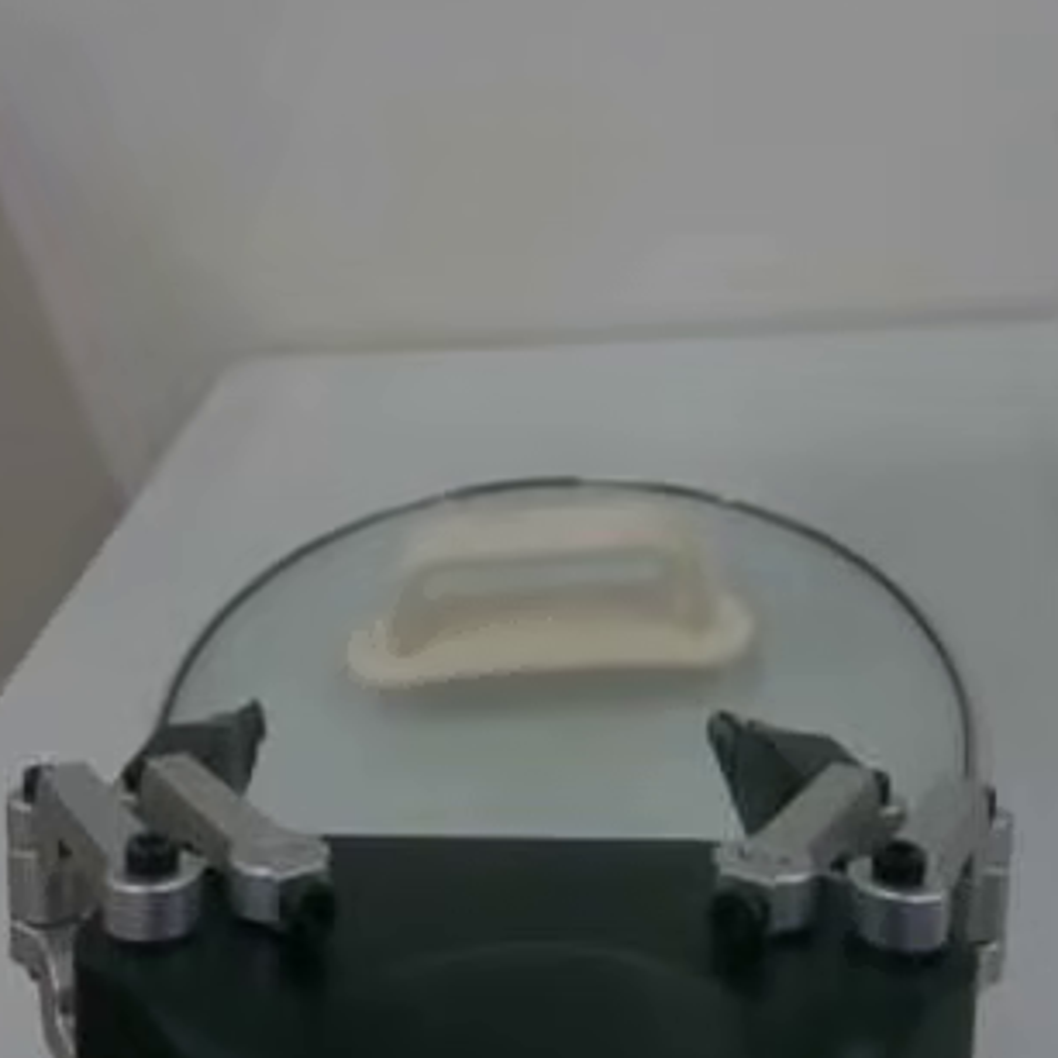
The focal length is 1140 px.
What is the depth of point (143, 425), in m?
0.762
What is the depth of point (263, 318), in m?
0.713
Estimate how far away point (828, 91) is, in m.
0.606
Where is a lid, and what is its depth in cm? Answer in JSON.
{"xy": [563, 753], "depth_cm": 39.1}
